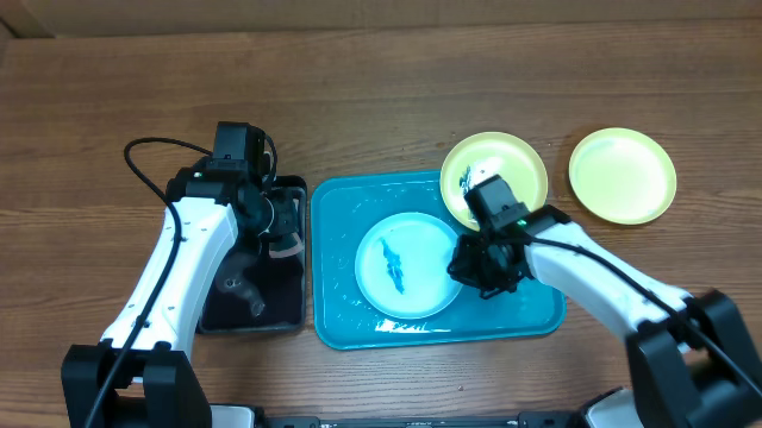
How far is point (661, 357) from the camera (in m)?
0.43
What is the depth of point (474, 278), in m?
0.78
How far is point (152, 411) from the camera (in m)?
0.42
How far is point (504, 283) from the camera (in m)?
0.79
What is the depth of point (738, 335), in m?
0.44
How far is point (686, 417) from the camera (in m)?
0.43
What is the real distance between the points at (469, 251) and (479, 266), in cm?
3.3
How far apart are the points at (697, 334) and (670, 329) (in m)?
0.04
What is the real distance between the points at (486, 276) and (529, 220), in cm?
15.6
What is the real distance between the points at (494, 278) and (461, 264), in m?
0.05
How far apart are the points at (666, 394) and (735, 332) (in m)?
0.08
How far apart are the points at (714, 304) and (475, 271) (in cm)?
36.6
